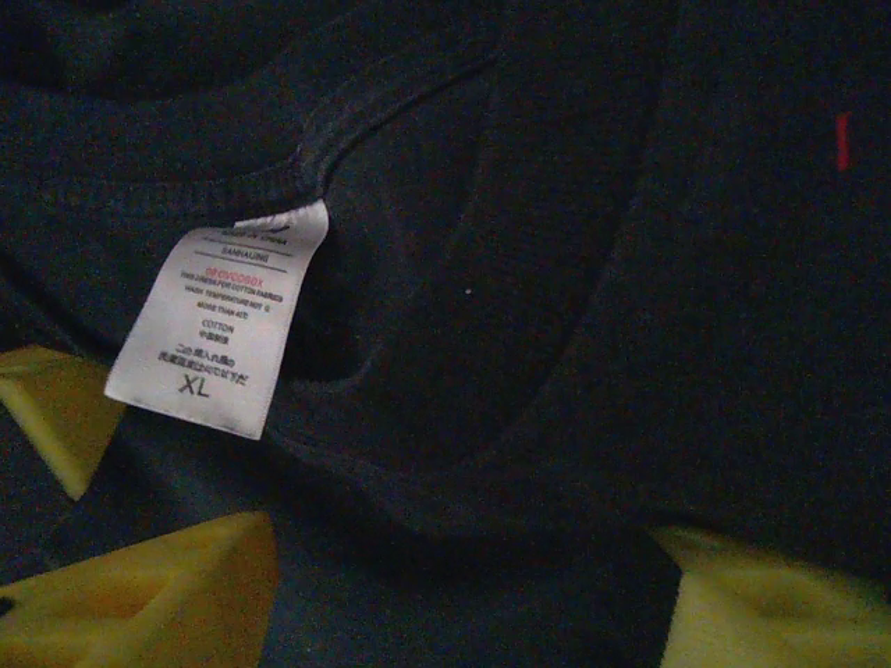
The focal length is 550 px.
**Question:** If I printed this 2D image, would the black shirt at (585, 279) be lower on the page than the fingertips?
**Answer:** no

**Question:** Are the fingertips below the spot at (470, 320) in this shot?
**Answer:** yes

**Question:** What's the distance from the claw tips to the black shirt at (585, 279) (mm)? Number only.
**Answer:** 50

